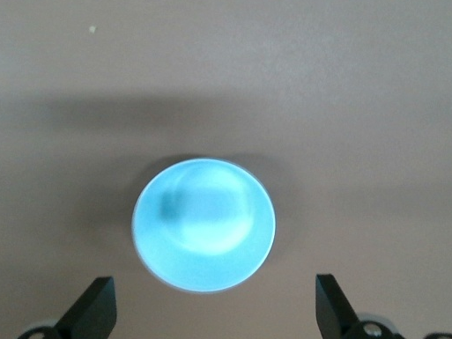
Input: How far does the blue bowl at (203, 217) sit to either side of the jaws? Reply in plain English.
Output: Roughly 2.1 centimetres to the left.
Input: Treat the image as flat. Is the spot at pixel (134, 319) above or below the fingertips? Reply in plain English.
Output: The spot at pixel (134, 319) appears below the fingertips in the image.
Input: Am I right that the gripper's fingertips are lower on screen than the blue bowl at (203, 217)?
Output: Yes.
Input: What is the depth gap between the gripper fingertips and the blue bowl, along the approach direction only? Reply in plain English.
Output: Around 16.3 centimetres to go.
